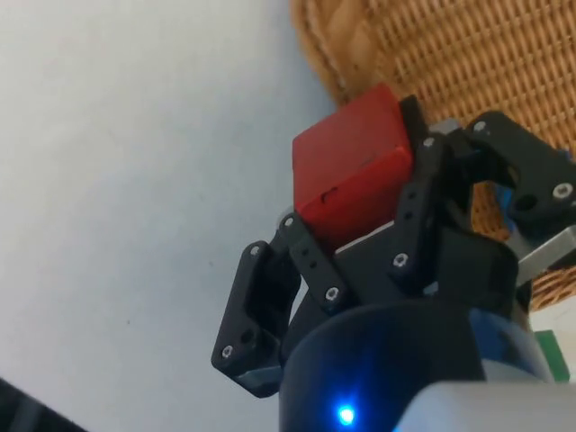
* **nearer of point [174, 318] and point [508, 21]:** Point [508, 21].
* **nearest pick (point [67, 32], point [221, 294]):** Point [67, 32].
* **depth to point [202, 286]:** 48.1 cm.
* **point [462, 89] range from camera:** 33.9 cm.
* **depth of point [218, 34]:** 33.2 cm.
